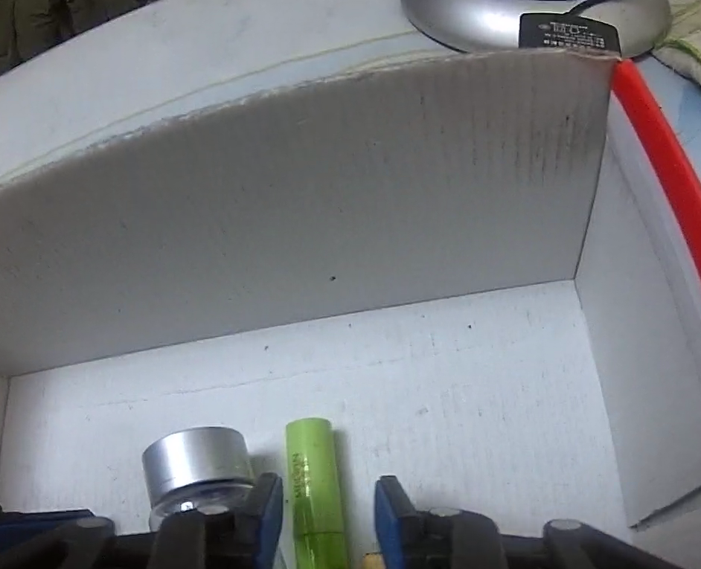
further back: the spot at (44, 186) or the spot at (390, 250): The spot at (390, 250)
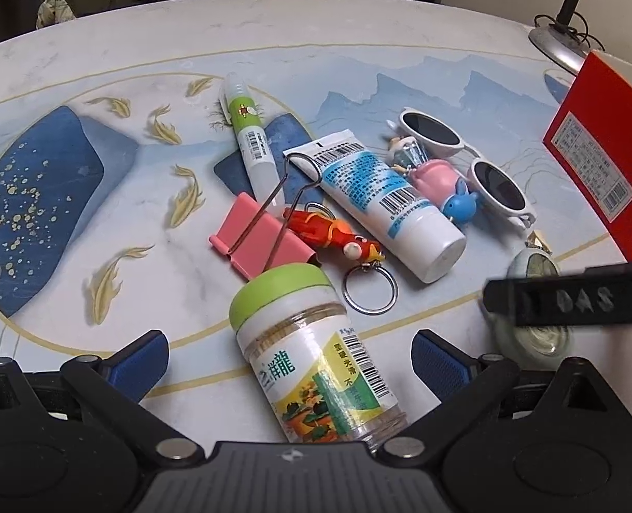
further back: the spot at (490, 42) or the spot at (565, 390): The spot at (490, 42)
